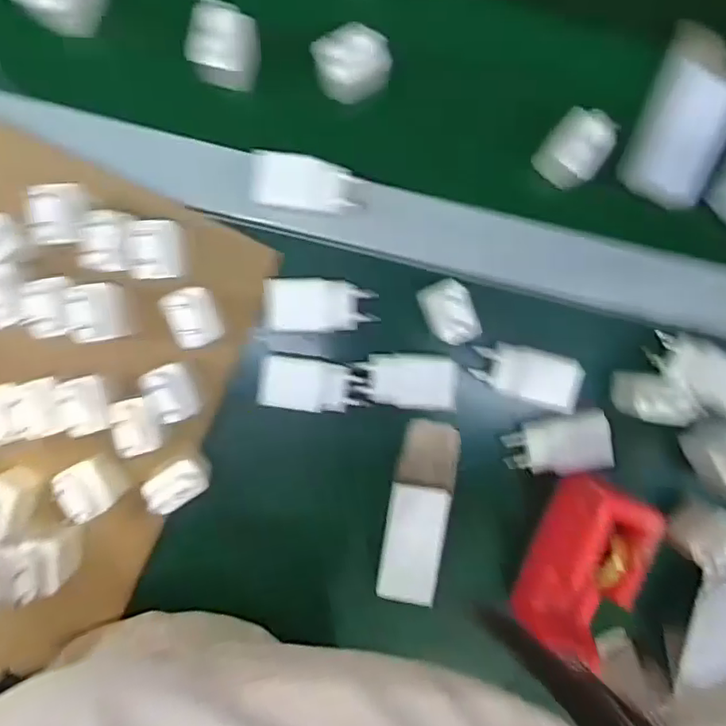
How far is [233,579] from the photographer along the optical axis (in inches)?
19.37

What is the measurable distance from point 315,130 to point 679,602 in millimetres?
631

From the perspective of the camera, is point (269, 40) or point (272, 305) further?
point (269, 40)

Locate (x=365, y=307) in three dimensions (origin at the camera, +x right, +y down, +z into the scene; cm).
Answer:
(0.2, -4.3, 48.0)

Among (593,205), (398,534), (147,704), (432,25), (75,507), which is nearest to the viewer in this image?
(147,704)

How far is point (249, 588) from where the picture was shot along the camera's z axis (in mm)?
492

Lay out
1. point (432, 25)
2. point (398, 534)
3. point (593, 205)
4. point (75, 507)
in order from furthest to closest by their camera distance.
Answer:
point (432, 25) > point (593, 205) > point (398, 534) > point (75, 507)

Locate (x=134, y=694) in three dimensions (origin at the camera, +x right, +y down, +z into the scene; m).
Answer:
(-0.090, 0.131, 0.248)

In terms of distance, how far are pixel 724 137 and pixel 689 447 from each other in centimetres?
23.8

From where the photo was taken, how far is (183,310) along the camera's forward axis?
43.2 centimetres

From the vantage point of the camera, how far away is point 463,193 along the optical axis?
71.2 cm

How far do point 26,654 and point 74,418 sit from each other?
0.731 feet

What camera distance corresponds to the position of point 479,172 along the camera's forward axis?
2.274 feet

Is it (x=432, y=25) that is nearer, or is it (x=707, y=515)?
(x=707, y=515)

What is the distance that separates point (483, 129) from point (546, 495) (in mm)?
396

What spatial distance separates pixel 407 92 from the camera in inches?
28.11

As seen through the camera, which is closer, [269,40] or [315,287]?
[315,287]

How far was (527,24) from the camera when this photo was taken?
24.01 inches

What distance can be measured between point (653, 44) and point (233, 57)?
1.097 ft

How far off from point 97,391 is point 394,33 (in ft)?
1.704

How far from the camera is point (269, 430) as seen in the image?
1.641 feet

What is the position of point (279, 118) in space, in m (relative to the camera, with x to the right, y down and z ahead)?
(-0.102, -0.298, 0.765)

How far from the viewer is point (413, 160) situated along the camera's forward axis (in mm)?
737
